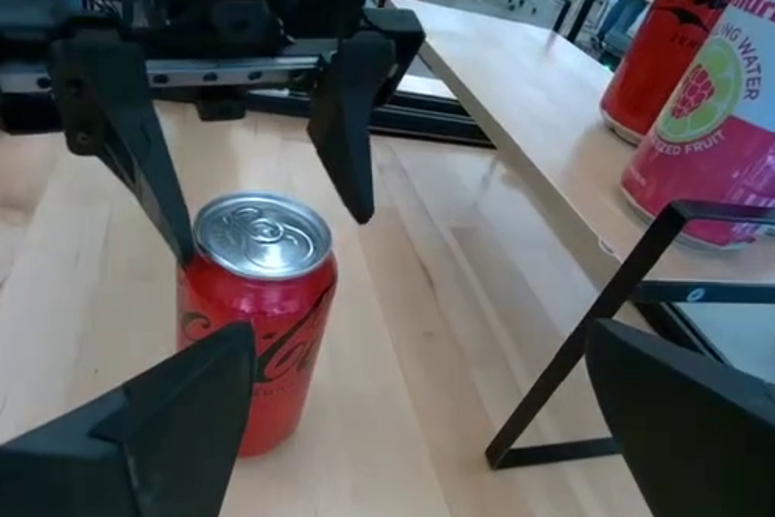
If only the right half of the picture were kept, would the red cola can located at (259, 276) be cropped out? yes
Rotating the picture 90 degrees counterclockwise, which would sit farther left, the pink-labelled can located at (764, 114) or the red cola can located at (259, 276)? the pink-labelled can
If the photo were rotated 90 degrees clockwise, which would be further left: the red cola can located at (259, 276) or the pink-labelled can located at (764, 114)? the red cola can
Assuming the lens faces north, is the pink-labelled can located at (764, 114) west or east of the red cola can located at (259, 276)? east
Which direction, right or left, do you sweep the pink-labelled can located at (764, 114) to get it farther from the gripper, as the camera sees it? right
